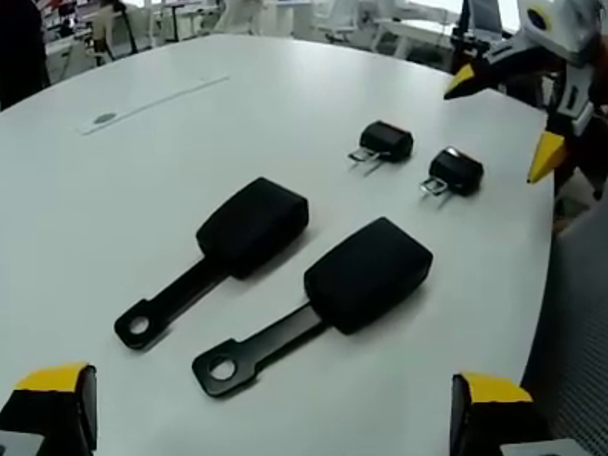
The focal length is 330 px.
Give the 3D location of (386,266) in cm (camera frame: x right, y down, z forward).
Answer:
(5.0, 2.3, 19.3)

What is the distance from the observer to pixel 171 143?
0.352 metres

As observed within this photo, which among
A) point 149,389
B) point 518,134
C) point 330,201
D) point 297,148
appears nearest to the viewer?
point 149,389

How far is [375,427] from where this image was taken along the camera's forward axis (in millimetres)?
148

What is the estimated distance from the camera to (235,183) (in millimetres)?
297

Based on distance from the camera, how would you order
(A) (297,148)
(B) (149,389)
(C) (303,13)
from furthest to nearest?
(C) (303,13)
(A) (297,148)
(B) (149,389)

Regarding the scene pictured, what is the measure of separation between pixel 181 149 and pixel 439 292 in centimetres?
29.7

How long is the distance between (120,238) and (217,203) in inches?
3.50

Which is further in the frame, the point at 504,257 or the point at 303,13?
the point at 303,13

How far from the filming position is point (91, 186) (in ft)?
0.942

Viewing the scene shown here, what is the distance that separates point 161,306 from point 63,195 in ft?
0.661

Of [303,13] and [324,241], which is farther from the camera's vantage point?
[303,13]

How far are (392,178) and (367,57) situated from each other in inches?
21.32

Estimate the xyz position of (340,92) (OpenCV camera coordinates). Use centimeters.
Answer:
(6.2, -21.6, 49.3)

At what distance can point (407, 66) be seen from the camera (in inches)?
26.61

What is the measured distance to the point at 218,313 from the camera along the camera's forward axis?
0.196 meters

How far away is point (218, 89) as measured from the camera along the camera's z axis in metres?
0.493

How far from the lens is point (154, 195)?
27.8cm

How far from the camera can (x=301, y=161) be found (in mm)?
328

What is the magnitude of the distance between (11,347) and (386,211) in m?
0.320

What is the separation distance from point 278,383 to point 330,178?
0.650ft

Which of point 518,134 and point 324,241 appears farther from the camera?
point 518,134

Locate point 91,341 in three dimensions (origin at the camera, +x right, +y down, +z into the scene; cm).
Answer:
(-13.4, 7.5, 16.8)
